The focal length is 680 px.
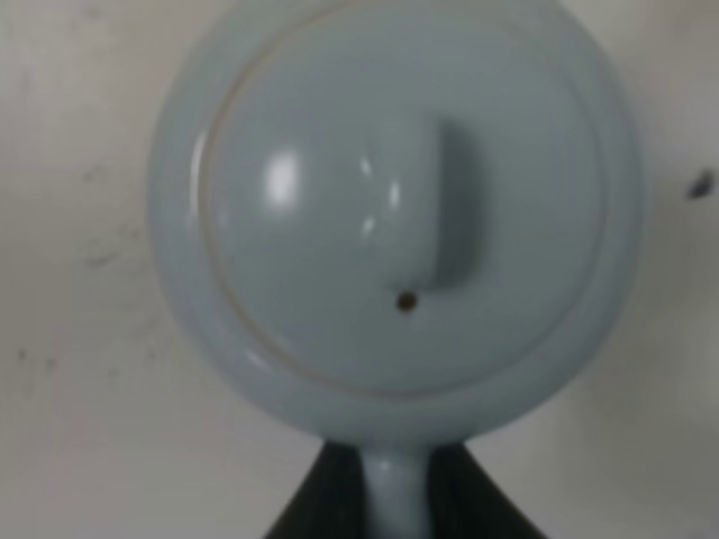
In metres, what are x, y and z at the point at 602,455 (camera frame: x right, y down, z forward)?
(0.081, 0.063, 0.233)

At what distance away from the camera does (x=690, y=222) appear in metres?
0.222

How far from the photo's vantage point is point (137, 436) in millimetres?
246

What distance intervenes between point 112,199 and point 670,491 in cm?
21.3

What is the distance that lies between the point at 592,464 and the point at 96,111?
20.4 cm

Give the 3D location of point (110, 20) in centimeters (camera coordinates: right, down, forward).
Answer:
(-8.2, -8.1, 22.5)

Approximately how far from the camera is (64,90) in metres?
0.229

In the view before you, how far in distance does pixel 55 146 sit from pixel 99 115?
0.063 feet

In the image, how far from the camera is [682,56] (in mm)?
216

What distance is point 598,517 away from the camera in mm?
237

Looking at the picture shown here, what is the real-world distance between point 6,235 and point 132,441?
0.084 meters

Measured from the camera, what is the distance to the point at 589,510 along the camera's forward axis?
0.237 meters

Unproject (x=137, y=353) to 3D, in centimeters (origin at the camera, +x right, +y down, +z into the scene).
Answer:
(-7.8, 2.9, 24.0)

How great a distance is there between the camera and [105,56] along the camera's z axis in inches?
8.91

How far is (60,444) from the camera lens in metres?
0.249

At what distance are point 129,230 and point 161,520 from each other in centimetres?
10.6

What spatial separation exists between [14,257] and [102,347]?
0.043 m

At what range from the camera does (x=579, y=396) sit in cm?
23.1
